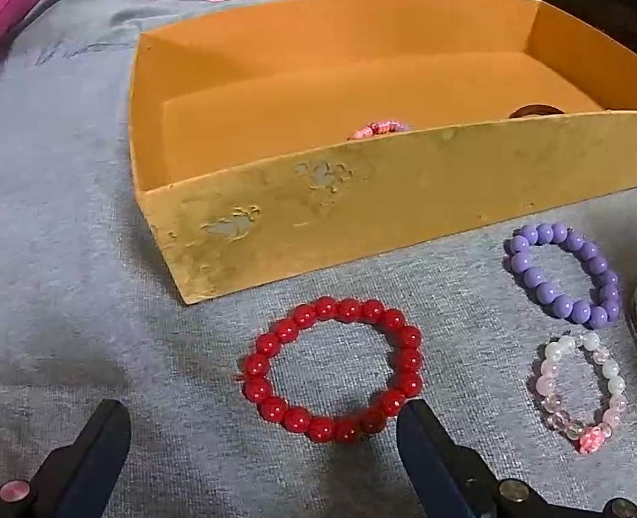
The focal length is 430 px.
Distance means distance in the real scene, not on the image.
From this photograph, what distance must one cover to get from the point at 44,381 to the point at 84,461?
0.331ft

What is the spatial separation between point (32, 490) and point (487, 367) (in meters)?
0.150

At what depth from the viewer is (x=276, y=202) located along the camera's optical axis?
146 millimetres

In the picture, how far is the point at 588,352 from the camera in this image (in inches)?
5.93

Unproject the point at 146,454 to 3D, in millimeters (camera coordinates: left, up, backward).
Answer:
(60, -70, -131)

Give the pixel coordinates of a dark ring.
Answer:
[537, 111]

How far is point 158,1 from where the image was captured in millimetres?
477

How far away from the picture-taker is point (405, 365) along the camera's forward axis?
0.486 ft

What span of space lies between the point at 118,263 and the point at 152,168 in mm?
52

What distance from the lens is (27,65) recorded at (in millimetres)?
368

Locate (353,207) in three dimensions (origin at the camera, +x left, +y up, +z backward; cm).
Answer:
(-1.3, 1.9, -16.0)

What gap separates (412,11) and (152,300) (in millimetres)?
296

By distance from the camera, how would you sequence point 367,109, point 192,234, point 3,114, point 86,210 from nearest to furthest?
point 192,234
point 86,210
point 367,109
point 3,114

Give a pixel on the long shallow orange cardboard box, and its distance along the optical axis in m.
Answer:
[399, 194], 0.162 m

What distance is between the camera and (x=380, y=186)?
0.512 feet

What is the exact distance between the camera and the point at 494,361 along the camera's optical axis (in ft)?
0.495

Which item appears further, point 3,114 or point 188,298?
point 3,114

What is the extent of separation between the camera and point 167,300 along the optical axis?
0.577 feet
